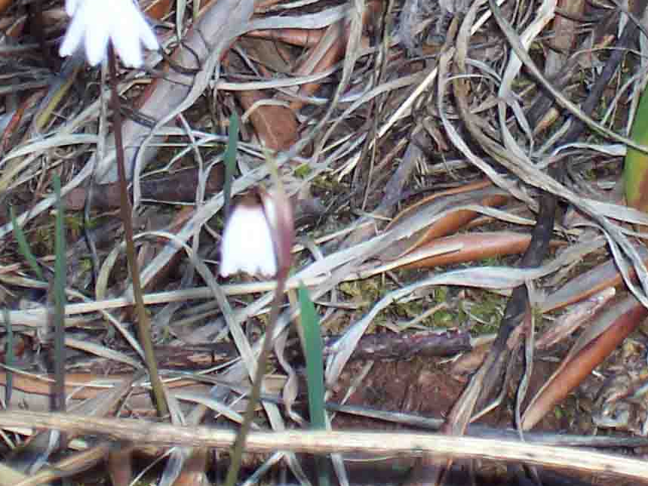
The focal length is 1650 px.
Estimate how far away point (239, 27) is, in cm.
27.9
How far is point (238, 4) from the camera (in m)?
0.282
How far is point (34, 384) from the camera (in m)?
0.246
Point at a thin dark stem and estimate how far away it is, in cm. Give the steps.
Location: (131, 253)
Edges: (109, 47), (161, 418)
Size in the image = √((161 - 109)² + (418 - 47)²) = 375 px
Real size ≈ 5.0 cm
Depth = focal length · real size / size in the image = 1650 · 5.0 / 375 = 22.0 cm
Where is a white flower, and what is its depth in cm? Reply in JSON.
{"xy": [109, 23], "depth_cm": 19.9}
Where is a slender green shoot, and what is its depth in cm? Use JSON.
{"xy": [317, 423], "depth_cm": 21.9}
